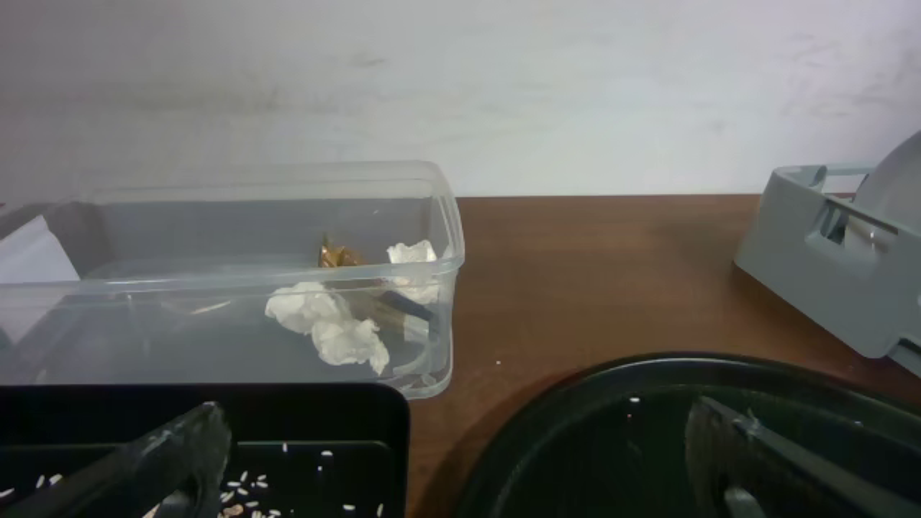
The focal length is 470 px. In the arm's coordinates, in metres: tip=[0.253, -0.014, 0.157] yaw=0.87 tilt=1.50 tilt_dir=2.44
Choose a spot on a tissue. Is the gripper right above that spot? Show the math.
Tissue: at (334, 330)
Going straight down, the gripper lands: below the picture
Gap right in the picture ≈ -0.077 m
Gap up in the picture ≈ 0.165 m
Picture right, in the arm's axes = (cos(yaw), sin(yaw)) = (cos(0.87), sin(0.87)) = (0.645, 0.764)
Picture up, in the arm's axes = (-sin(yaw), cos(yaw)) = (-0.764, 0.645)
Move = gap right * picture right + gap up * picture up = -0.077 * (0.645, 0.764) + 0.165 * (-0.764, 0.645) = (-0.176, 0.048) m
Goal = tip + move = (0.253, -0.014) + (-0.176, 0.048) = (0.077, 0.034) m
Distance to move = sqrt((-0.176)^2 + 0.048^2) = 0.182 m
Lined up (within 0.02 m)? 0.182 >= 0.02, so no
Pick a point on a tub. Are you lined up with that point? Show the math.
Tub: at (430, 274)
Going straight down, the gripper lands: below the picture
Gap right in the picture ≈ -0.016 m
Gap up in the picture ≈ 0.167 m
Picture right, in the arm's axes = (cos(yaw), sin(yaw)) = (cos(0.87), sin(0.87)) = (0.645, 0.764)
Picture up, in the arm's axes = (-sin(yaw), cos(yaw)) = (-0.764, 0.645)
Move = gap right * picture right + gap up * picture up = -0.016 * (0.645, 0.764) + 0.167 * (-0.764, 0.645) = (-0.138, 0.095) m
Goal = tip + move = (0.253, -0.014) + (-0.138, 0.095) = (0.115, 0.081) m
Distance to move = sqrt((-0.138)^2 + 0.095^2) = 0.168 m
Lined up (within 0.02 m)? 0.168 >= 0.02, so no
